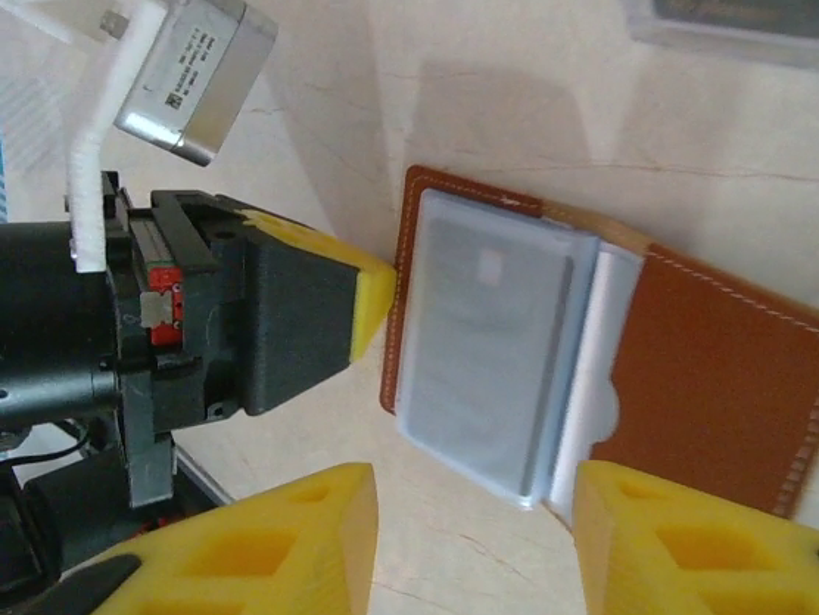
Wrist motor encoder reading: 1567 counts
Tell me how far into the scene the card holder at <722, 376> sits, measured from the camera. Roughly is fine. I'd estimate 15 centimeters.
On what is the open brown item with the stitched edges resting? It is resting on a pale surface with a faint veined pattern.
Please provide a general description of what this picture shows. The picture shows an open brown holder with clear plastic sleeves on a pale, veined surface, with black and yellow robotic gripper parts around it and a silver labelled object nearby.
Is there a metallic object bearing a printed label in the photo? Yes, a silver metallic object with a printed label is visible.
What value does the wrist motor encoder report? 1567 counts
